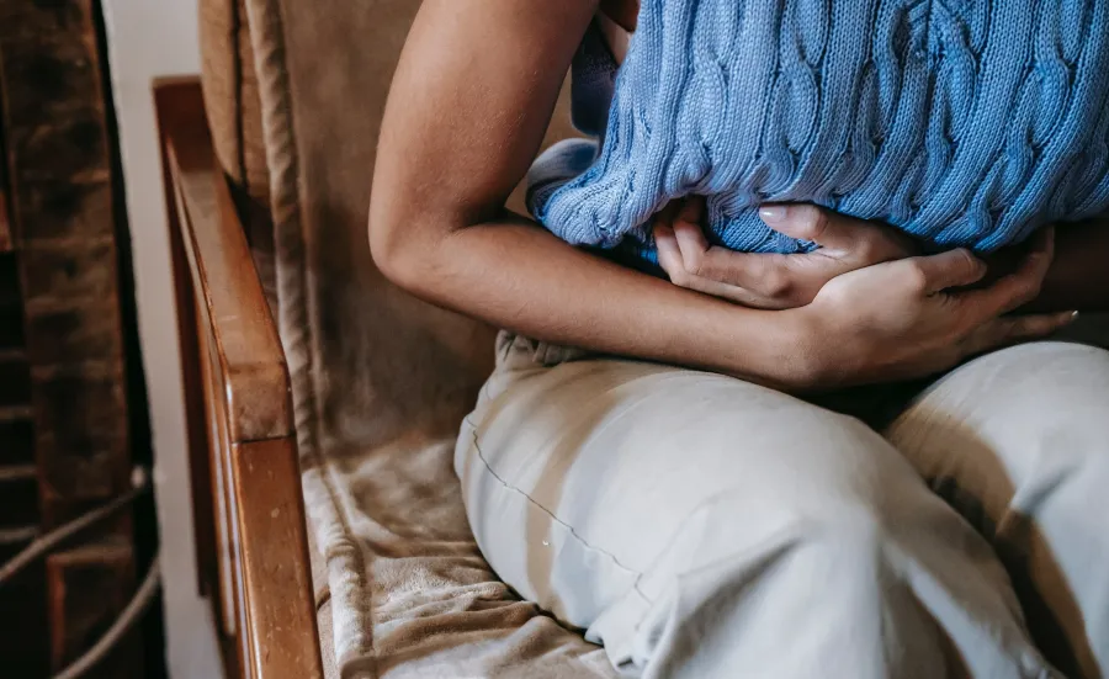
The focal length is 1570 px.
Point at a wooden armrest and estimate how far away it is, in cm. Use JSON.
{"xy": [229, 291], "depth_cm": 98.6}
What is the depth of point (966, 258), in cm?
99.3
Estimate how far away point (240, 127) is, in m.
1.205
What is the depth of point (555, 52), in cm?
95.6
